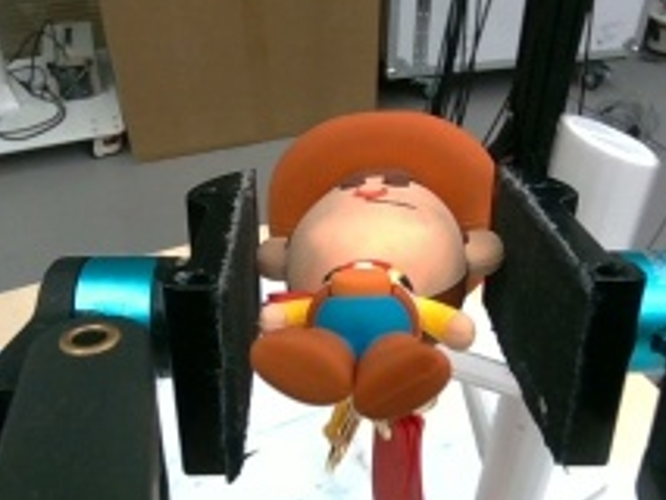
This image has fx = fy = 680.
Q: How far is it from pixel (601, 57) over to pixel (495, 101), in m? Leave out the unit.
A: 0.39
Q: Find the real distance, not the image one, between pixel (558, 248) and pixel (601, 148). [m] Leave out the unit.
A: 0.05
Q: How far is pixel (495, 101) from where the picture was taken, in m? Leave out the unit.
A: 2.18
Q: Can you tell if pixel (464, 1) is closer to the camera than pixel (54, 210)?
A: Yes
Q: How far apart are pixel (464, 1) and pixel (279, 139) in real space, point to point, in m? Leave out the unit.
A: 1.01
